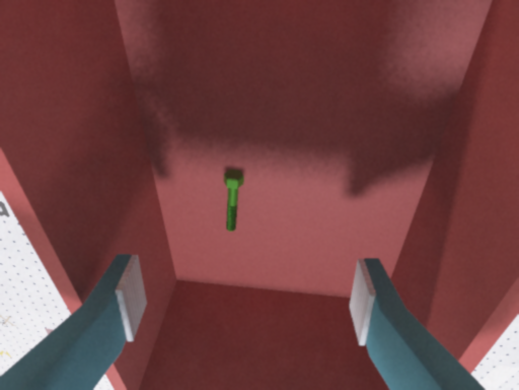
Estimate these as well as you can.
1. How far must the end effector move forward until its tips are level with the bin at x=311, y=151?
Approx. 4.6 centimeters
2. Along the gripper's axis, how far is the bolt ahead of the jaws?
Approx. 4.5 centimeters
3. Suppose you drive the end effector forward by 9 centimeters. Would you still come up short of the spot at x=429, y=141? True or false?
False
